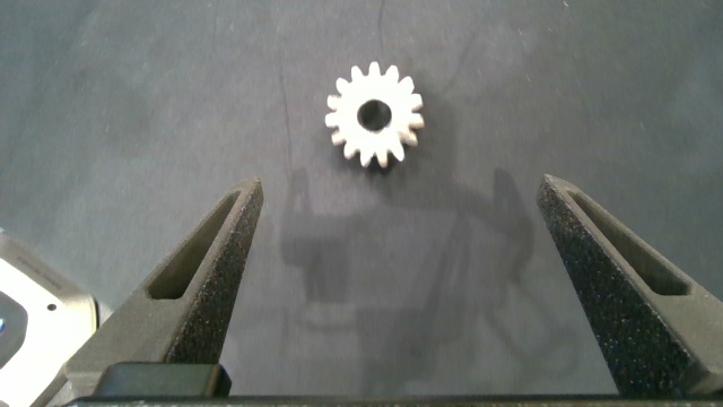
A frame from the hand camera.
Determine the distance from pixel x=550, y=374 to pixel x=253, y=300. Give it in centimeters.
Looks like 17.0 centimeters.
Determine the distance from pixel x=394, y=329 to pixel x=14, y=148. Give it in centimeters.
Looks like 23.5 centimeters.
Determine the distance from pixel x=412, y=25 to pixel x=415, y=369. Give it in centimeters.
Looks like 18.0 centimeters.
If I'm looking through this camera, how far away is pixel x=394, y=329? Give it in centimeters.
I'd estimate 20.4 centimeters.
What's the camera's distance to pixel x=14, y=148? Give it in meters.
The depth is 0.204 meters.
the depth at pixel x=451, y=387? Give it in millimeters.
207 millimeters from the camera.
